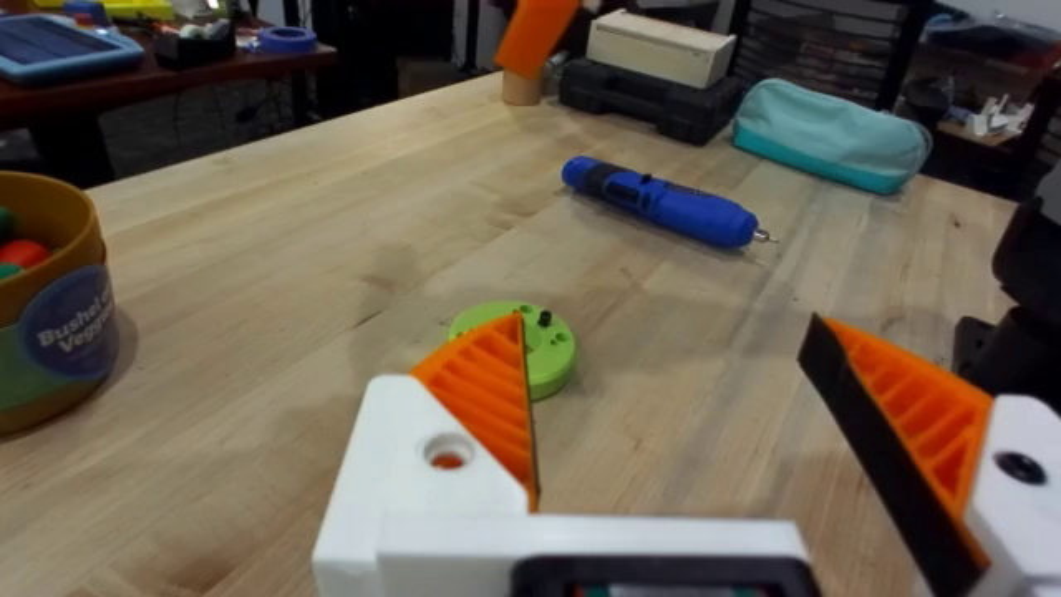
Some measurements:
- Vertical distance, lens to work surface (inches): 11.0
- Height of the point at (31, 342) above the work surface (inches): 2.4
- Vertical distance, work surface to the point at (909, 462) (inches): 7.6
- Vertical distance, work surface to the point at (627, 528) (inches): 8.1
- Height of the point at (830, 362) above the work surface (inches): 7.5
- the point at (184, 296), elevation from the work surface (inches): 0.0
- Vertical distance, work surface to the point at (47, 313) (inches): 2.9
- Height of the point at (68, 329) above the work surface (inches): 2.2
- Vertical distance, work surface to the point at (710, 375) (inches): 0.0
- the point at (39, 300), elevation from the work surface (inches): 3.2
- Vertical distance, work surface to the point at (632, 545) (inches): 8.0
